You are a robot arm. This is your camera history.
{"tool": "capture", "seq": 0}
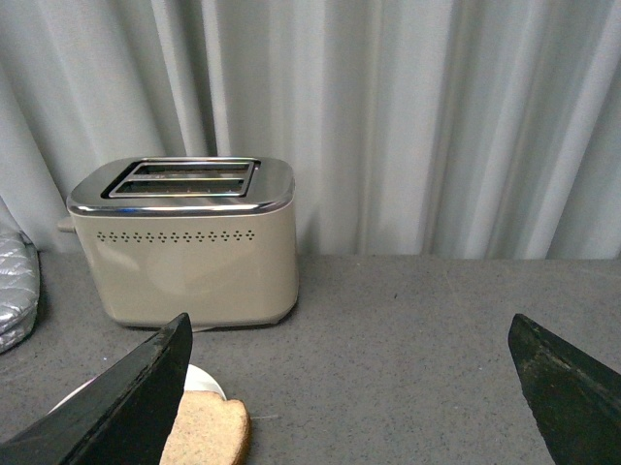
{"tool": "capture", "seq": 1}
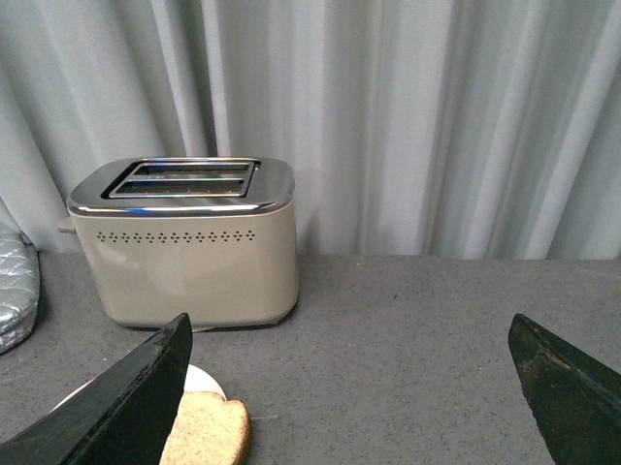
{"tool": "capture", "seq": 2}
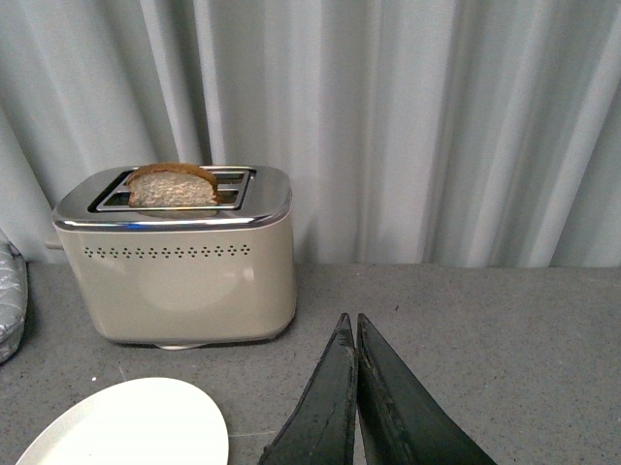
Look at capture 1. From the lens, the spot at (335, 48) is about 50.3 centimetres away.
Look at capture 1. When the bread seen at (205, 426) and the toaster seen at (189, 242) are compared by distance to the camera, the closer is the bread.
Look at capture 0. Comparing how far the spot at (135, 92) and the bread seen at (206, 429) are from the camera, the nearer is the bread seen at (206, 429).
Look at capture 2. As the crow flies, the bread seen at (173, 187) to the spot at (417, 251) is 39.5 centimetres.
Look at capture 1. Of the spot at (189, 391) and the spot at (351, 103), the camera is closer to the spot at (189, 391).
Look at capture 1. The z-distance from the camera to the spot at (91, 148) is 57.1 centimetres.
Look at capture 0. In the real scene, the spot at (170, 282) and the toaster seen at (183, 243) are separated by 5.8 centimetres, point to point.
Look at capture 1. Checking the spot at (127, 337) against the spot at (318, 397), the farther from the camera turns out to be the spot at (127, 337).
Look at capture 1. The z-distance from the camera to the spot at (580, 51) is 49.7 centimetres.
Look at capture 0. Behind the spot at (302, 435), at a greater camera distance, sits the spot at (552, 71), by 14.7 centimetres.
